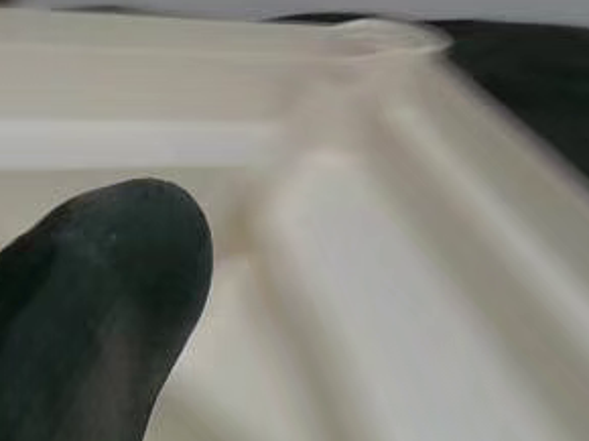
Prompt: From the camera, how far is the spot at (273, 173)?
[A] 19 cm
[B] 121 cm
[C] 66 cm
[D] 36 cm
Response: D

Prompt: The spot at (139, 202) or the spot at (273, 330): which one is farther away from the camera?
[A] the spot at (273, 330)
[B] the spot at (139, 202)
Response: A

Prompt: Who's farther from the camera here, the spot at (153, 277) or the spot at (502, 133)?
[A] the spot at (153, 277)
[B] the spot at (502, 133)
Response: B

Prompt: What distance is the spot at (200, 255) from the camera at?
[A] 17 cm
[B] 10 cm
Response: B

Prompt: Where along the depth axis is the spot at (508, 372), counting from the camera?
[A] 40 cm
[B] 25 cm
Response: B

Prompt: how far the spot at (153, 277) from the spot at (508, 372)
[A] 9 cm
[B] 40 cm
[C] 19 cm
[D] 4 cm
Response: C

